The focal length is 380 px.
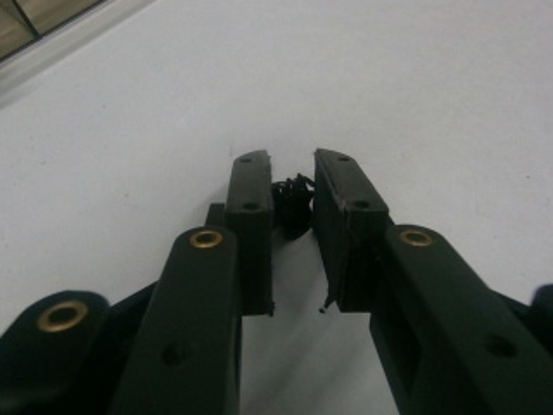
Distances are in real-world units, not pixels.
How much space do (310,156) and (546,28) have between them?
0.365 ft

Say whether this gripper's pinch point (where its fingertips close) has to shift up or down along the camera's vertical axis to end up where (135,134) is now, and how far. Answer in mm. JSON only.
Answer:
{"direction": "up", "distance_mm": 19}

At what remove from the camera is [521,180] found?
11.7 cm

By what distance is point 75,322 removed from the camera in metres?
0.059

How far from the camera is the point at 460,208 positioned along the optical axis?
0.369ft

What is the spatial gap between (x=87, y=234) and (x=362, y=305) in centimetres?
7.8

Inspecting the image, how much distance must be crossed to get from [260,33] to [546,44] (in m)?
0.108

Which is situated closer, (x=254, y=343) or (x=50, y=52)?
(x=254, y=343)

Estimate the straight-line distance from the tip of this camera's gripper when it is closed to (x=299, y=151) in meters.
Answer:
0.018

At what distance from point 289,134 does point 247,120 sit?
0.048 feet

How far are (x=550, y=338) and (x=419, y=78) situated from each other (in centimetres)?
9.9

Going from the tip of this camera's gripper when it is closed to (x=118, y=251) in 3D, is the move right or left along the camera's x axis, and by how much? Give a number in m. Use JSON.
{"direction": "left", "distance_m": 0.048}

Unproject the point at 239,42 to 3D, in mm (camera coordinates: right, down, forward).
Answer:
(-14, -62, 139)

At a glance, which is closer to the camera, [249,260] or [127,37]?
[249,260]

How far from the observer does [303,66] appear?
135 millimetres

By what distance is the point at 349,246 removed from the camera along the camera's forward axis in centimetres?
8.1

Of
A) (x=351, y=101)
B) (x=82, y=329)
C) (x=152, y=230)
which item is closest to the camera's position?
(x=82, y=329)

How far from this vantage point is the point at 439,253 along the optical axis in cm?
7.4

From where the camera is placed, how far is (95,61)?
0.134m

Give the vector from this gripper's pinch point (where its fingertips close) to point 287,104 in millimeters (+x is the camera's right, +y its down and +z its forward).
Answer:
(0, -30, 20)

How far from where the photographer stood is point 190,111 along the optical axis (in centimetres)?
12.5

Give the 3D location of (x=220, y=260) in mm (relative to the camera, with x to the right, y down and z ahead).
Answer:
(-11, 10, 72)

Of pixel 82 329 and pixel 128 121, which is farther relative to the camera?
pixel 128 121

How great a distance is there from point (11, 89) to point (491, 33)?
0.580ft

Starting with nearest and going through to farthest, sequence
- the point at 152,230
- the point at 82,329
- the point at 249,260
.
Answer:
the point at 82,329
the point at 249,260
the point at 152,230

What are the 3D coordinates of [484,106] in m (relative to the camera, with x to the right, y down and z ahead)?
(0.071, -0.035, 0.129)

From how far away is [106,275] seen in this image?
101 mm
